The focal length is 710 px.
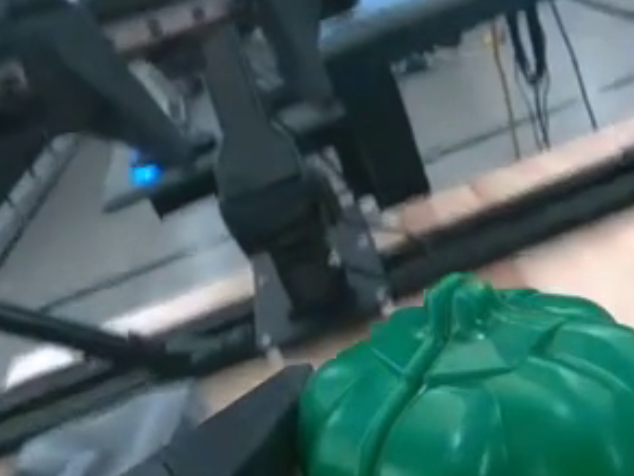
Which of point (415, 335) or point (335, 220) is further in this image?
point (335, 220)

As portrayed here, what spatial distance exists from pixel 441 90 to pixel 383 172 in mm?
2935

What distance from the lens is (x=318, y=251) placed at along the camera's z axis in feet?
1.978

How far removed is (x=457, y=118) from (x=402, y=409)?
339.3cm

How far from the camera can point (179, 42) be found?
32.5cm

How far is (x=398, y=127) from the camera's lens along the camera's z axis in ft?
3.315

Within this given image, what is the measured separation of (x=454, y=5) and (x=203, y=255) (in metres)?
2.371

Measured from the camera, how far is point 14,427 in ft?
2.209

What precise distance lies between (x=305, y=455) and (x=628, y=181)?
0.618 meters

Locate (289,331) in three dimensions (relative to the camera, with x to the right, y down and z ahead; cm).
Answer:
(-2.1, 8.1, 61.5)

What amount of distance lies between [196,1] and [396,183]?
0.729 meters

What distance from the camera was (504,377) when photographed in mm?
73

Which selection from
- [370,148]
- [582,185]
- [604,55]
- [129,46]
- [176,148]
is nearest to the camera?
[176,148]

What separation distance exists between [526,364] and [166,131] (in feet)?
0.739

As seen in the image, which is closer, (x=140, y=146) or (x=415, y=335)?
(x=415, y=335)

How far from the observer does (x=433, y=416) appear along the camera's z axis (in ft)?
0.237

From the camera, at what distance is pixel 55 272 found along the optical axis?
3648 millimetres

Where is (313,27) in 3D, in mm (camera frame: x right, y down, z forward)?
(0, -89, 305)

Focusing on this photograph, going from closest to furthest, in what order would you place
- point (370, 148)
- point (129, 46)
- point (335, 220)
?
point (129, 46)
point (335, 220)
point (370, 148)

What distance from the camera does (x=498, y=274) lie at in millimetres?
605

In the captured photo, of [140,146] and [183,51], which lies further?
[183,51]

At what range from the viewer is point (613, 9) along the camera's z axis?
12.972 ft

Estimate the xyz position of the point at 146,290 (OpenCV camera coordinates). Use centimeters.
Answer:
(-71.0, 22.4, 310.6)
